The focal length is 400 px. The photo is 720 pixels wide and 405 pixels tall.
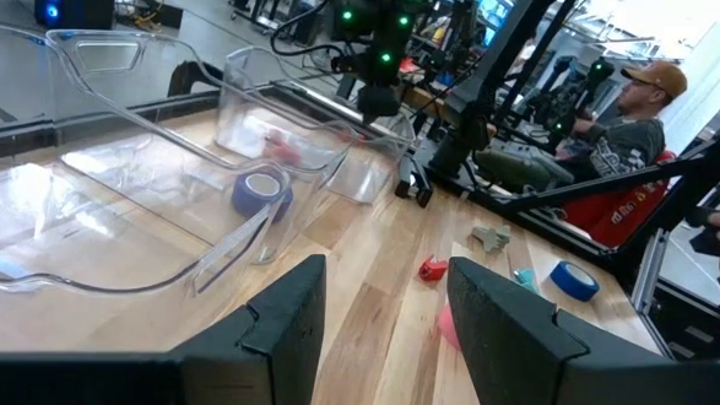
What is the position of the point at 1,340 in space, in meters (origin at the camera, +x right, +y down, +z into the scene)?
(-0.198, 0.076, 0.212)

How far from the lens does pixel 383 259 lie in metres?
0.447

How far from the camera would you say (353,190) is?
0.571 metres

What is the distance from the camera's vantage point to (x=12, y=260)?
0.255 m

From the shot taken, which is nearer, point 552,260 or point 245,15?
point 552,260

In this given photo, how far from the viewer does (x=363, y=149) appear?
75.3 cm

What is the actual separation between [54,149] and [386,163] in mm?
496

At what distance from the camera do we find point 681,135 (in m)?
3.291

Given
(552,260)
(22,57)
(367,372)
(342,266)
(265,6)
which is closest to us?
(367,372)

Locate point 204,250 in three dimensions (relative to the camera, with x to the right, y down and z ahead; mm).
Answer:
(-135, 42, 341)

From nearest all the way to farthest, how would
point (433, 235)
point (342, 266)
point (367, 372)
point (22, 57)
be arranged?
point (367, 372), point (342, 266), point (433, 235), point (22, 57)

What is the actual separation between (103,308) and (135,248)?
0.065m

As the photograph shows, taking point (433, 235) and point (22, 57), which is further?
point (22, 57)

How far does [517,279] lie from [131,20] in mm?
4536

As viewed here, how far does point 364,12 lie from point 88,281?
456 millimetres

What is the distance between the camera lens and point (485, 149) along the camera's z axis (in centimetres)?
73.9

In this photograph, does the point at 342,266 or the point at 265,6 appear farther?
the point at 265,6

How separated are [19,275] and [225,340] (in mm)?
274

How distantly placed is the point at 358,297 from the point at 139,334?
188 mm

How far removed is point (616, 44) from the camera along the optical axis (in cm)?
360.9

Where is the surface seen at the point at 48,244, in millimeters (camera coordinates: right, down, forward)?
(-223, 30, 277)

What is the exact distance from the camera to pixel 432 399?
30.5cm

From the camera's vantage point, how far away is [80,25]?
9.839 feet
